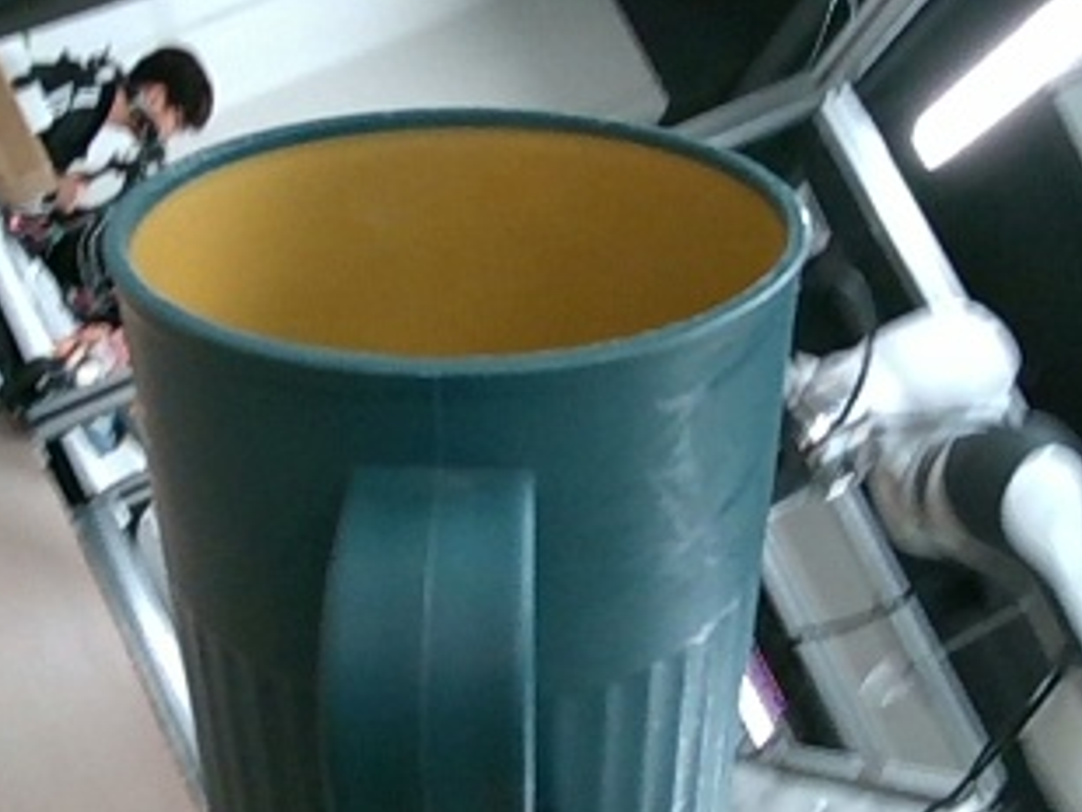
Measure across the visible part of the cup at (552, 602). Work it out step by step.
Actual size ~ 6.6 cm
Edges: (186, 670), (758, 564)
Size in the image = sqrt((758 - 186)**2 + (670 - 564)**2) = 582 px
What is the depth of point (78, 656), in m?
1.350
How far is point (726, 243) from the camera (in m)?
0.184
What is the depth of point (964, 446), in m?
1.117
